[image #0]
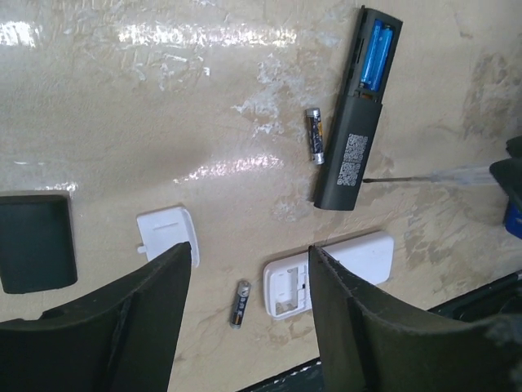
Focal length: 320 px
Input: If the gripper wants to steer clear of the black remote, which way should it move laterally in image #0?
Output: Left
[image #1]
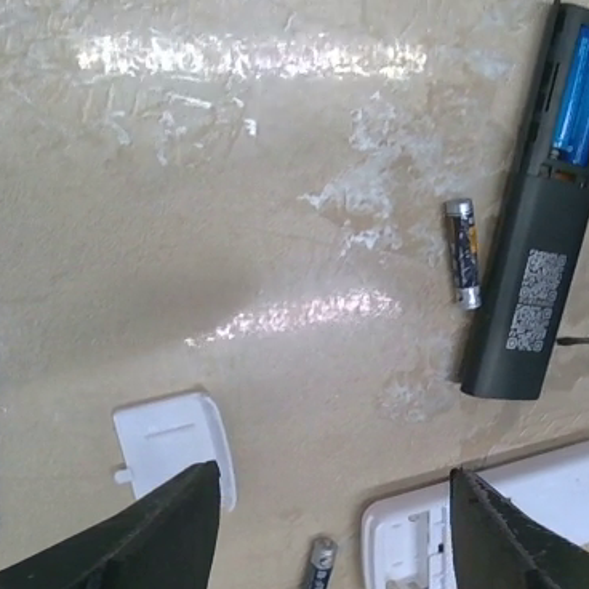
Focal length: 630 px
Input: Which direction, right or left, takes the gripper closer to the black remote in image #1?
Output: Right
